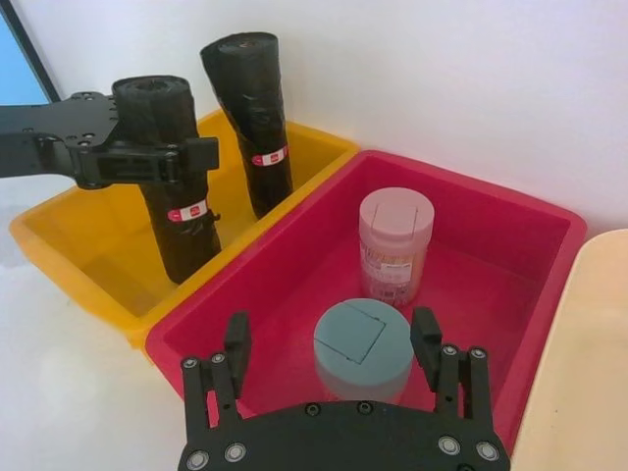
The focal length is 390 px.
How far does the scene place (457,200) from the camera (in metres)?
0.308

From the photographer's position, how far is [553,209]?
0.889ft

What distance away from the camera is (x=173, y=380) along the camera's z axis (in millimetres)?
195

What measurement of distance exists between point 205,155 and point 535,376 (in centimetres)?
21.2

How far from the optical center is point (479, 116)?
279 millimetres

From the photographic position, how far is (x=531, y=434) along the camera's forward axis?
8.99 inches

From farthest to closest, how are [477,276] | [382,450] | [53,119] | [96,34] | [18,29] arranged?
[18,29]
[96,34]
[477,276]
[53,119]
[382,450]

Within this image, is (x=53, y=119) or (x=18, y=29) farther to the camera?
(x=18, y=29)

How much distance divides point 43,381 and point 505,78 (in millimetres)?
386

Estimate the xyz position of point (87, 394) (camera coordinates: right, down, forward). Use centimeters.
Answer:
(-15.9, 11.1, 26.7)

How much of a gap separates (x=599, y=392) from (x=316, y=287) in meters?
0.203

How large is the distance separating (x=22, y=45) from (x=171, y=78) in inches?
24.90

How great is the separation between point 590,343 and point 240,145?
0.303m

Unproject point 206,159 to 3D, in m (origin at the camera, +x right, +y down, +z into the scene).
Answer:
(-0.067, -0.047, 0.237)

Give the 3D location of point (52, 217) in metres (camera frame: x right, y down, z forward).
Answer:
(-0.218, -0.015, 0.316)

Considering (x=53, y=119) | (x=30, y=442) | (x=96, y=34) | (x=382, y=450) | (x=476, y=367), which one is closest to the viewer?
(x=382, y=450)

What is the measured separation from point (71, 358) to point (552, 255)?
363mm

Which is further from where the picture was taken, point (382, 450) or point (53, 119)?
point (53, 119)

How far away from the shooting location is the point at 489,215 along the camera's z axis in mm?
298

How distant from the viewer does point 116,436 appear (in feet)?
0.812

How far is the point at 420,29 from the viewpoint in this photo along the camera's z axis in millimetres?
269

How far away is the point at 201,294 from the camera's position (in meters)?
0.233
